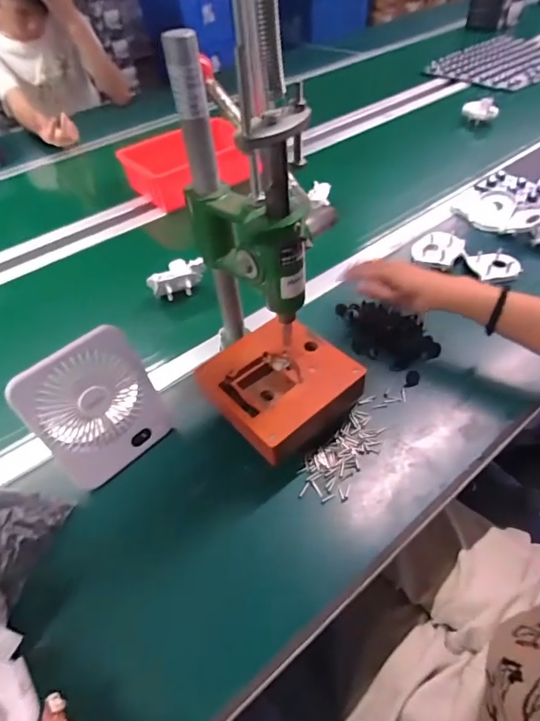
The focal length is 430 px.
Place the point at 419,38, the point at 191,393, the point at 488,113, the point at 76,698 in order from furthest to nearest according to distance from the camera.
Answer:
1. the point at 419,38
2. the point at 488,113
3. the point at 191,393
4. the point at 76,698

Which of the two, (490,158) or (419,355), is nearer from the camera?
(419,355)

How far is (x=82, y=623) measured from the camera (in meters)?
0.446

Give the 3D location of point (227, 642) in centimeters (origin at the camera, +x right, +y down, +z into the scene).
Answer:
(-4.7, 31.6, 47.7)

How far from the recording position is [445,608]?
0.514 m

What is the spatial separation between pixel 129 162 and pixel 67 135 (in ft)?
1.132

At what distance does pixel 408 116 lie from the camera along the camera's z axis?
1.235m

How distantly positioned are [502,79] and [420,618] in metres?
1.451

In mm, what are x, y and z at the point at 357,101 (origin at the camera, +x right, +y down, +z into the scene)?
(347, -1027, 1694)

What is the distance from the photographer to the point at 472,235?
0.767 meters

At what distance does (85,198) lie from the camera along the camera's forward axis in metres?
1.313

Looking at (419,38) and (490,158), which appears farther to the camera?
(419,38)

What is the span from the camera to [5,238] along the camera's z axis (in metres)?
1.261

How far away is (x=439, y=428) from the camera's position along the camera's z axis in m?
0.518

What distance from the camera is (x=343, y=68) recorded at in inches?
63.82

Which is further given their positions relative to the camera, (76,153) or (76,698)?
(76,153)

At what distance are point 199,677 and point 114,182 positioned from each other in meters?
1.248

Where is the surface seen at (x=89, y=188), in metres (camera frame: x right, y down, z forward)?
(-0.542, -0.515, 1.282)

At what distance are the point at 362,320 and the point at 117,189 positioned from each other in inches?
39.04

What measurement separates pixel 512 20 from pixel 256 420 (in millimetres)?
2172

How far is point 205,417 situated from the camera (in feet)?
1.893

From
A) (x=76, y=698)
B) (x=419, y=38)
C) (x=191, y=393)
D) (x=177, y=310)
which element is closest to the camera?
(x=76, y=698)

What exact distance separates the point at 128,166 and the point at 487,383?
871 millimetres
